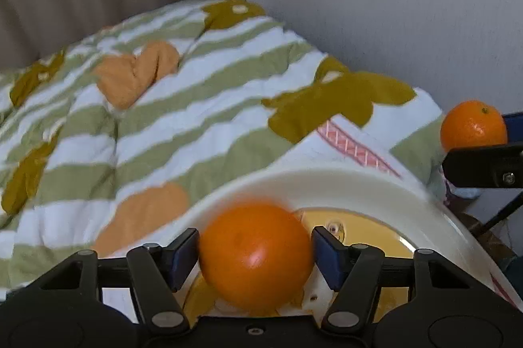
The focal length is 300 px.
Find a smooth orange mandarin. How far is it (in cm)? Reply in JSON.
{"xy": [256, 251], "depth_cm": 13.1}
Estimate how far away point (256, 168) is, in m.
0.391
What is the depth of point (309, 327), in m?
0.060
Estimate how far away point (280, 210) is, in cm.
14.7
